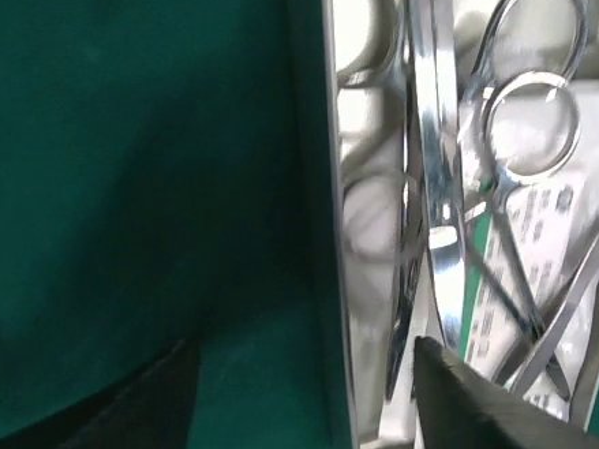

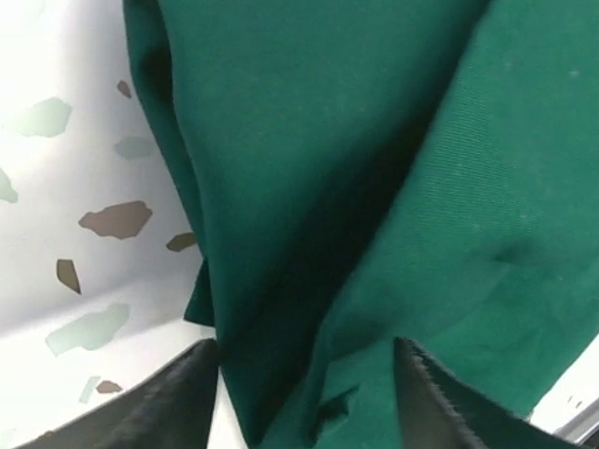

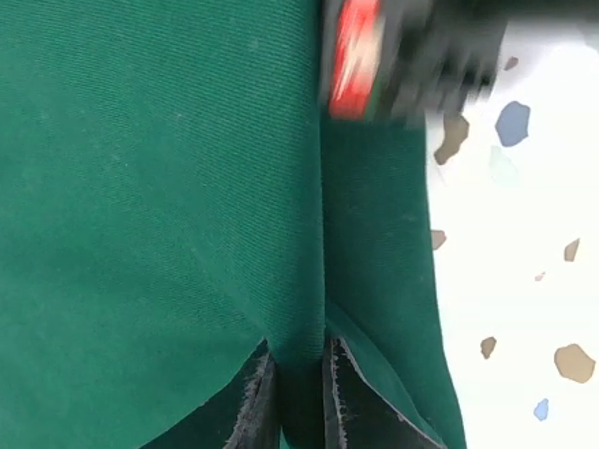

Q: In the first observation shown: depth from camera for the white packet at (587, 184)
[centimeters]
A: ~14.1 cm
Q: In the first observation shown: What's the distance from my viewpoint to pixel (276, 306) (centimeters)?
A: ~15.2 cm
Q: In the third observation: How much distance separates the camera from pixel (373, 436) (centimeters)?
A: ~8.0 cm
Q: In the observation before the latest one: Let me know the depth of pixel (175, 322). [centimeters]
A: ~18.9 cm
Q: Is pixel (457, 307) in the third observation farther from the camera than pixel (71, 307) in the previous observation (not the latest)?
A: Yes
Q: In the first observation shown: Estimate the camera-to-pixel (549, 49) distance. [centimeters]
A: ~13.5 cm
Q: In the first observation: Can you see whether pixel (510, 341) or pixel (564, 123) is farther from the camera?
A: Pixel (510, 341)
